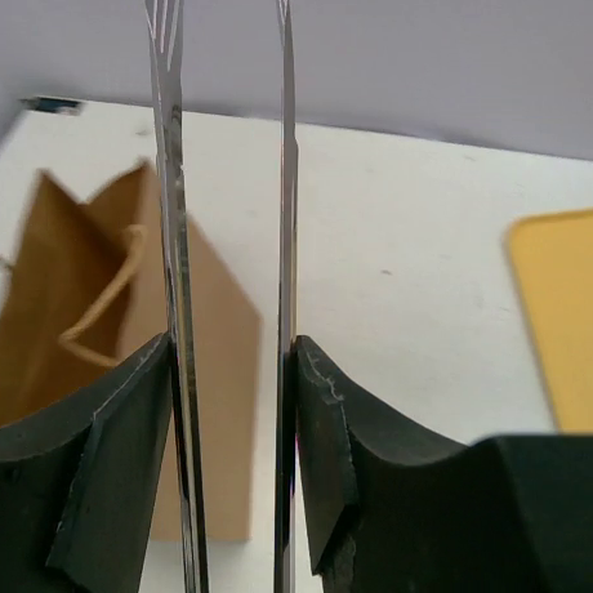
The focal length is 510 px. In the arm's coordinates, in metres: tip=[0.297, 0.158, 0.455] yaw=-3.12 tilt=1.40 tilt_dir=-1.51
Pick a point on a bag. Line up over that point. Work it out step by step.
Bag: pixel (66, 302)
Going straight down, the gripper lands at: (345, 508)
Gap right in the picture ≈ -0.181 m
Gap up in the picture ≈ 0.122 m
Picture right, in the arm's axes = (cos(yaw), sin(yaw)) = (cos(-3.12), sin(-3.12)) = (-1.000, -0.022)
Picture up, in the arm's axes = (-sin(yaw), cos(yaw)) = (0.022, -1.000)
Move = gap right · picture right + gap up · picture up = -0.181 · (-1.000, -0.022) + 0.122 · (0.022, -1.000) = (0.184, -0.118) m
Goal = tip + move = (0.297, 0.158) + (0.184, -0.118) = (0.481, 0.040) m
Length of the move = √(0.184² + (-0.118)²) = 0.219 m
Lined up to begin with (within 0.02 m)? 0.219 ≥ 0.02, so no
